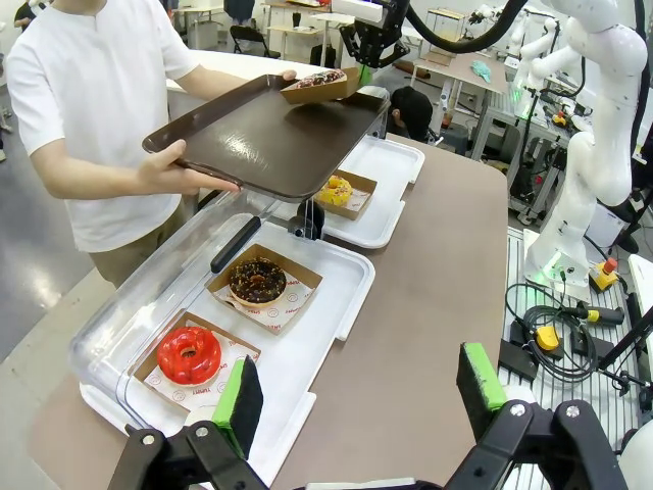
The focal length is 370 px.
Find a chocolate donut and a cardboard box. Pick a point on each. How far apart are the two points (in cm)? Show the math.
Chocolate donut: pixel (257, 281), depth ~ 58.2 cm
Cardboard box: pixel (339, 89), depth ~ 58.2 cm
Gap across the image ~ 34.5 cm
Depth gap = 58.2 - 58.2 = 0.0 cm
Total distance = sqrt(gap across the image**2 + depth gap**2) = sqrt(34.5**2 + 0.0**2) = 34.5 cm
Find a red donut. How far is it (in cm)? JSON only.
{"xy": [189, 354], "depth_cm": 47.0}
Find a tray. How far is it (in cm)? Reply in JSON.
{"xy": [248, 138], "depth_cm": 54.4}
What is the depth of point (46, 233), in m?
1.77
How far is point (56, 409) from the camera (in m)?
0.40
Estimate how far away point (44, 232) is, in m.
1.78
